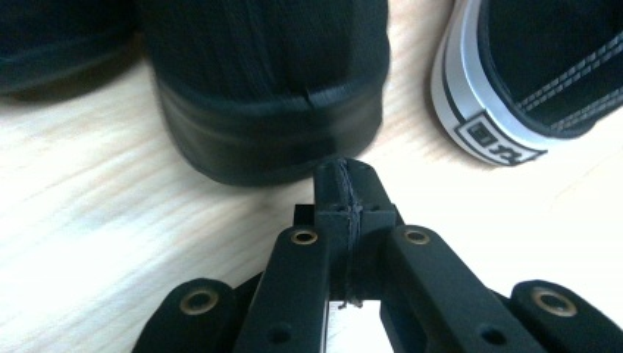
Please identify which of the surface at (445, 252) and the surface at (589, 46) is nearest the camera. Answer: The surface at (445, 252)
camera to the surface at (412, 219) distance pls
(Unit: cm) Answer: 13.6 centimeters
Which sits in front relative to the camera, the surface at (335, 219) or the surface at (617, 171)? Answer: The surface at (335, 219)
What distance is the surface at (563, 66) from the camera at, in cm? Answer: 10.6 centimeters
